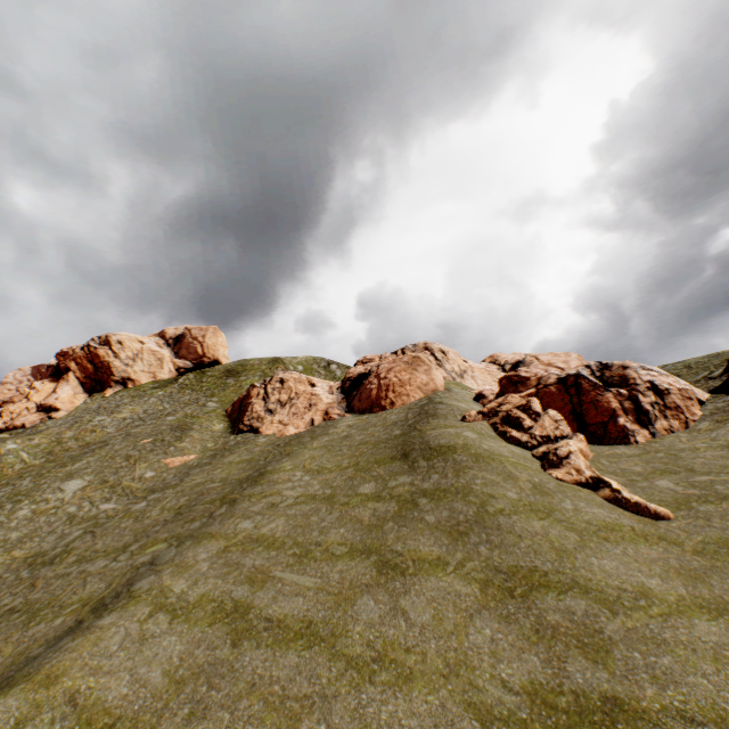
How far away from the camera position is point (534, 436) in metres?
19.3

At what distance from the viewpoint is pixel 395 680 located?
795 cm

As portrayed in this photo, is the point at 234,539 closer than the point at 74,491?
Yes

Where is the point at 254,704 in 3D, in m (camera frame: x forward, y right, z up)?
(7.68, -2.32, -7.16)

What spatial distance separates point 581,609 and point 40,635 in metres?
16.0

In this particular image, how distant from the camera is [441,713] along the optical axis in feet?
23.8

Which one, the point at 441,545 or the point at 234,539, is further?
the point at 234,539

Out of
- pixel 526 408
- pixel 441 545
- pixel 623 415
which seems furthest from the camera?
pixel 623 415

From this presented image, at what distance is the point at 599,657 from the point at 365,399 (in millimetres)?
25843

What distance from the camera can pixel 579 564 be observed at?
10609 mm

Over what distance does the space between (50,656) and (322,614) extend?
23.8ft

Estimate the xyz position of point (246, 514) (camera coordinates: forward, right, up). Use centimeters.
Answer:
(1619, -524, -665)

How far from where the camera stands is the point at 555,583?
997 cm

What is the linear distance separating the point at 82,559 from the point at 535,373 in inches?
1183

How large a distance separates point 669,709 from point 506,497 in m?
7.34

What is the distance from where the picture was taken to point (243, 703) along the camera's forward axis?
7.74 m

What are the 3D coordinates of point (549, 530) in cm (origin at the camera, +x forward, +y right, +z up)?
(1222, 620, -556)

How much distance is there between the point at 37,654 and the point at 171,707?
223 inches

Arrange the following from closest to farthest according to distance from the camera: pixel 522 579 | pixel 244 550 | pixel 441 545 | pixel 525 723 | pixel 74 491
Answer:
pixel 525 723, pixel 522 579, pixel 441 545, pixel 244 550, pixel 74 491

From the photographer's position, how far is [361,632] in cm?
920

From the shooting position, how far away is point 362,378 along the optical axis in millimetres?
37719

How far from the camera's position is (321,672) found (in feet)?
26.9

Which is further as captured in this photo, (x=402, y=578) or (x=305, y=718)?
(x=402, y=578)
